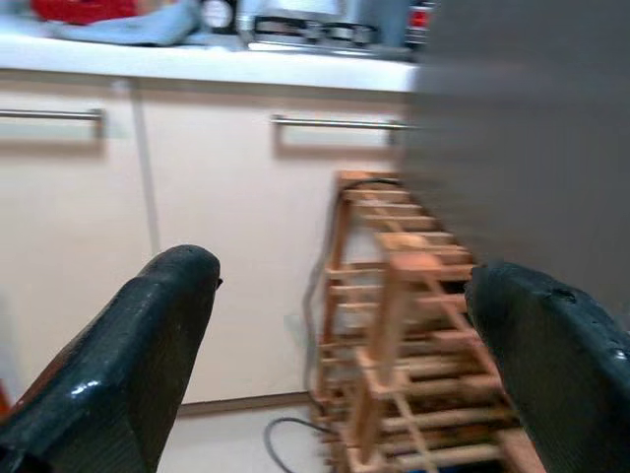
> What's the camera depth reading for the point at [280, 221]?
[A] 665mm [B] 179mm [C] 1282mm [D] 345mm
A
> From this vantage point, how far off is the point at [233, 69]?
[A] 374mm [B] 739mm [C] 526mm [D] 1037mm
C
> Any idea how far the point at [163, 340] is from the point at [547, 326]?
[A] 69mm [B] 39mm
A
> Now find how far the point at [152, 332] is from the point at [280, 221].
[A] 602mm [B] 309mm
A
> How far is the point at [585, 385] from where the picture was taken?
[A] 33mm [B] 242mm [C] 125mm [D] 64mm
D
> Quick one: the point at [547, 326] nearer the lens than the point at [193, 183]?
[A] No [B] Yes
B
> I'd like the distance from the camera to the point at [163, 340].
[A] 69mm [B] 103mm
A
